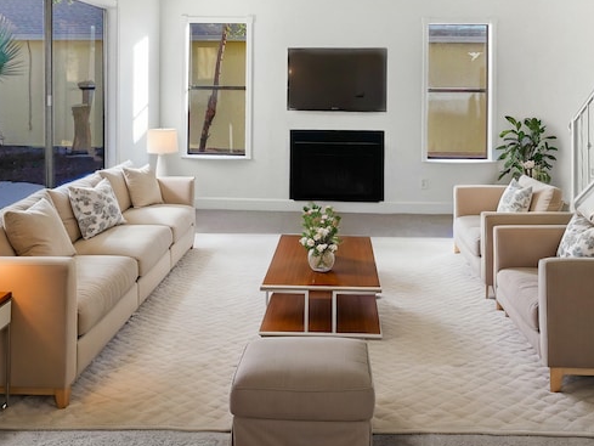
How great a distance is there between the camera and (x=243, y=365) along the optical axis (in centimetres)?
296

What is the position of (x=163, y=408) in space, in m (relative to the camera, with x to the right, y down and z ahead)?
(-0.63, 0.87, 3.51)

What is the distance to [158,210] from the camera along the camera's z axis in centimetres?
651

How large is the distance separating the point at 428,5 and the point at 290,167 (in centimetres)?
268

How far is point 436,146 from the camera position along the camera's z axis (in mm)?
9419

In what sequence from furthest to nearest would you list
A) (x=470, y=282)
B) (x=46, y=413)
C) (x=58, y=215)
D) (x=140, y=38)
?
(x=140, y=38) → (x=470, y=282) → (x=58, y=215) → (x=46, y=413)

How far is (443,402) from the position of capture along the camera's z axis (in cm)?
356

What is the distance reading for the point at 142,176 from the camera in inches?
269

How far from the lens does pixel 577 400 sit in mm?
3573

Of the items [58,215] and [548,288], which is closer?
[548,288]

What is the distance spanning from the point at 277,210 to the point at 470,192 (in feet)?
11.1

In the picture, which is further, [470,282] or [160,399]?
[470,282]

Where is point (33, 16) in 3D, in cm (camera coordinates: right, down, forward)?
(-220, -172, 616)

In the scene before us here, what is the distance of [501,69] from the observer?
9.12 m

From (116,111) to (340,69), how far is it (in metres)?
2.93

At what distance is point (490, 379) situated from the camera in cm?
385

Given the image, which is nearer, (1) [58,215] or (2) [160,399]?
(2) [160,399]

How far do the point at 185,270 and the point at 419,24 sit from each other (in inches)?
189

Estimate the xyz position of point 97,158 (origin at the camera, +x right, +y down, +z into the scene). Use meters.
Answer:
(-2.12, -0.69, 7.88)

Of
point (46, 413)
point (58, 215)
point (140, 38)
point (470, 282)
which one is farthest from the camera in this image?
point (140, 38)

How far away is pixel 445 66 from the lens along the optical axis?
9.29 m

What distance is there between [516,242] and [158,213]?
3127 millimetres

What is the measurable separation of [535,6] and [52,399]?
7.64 metres
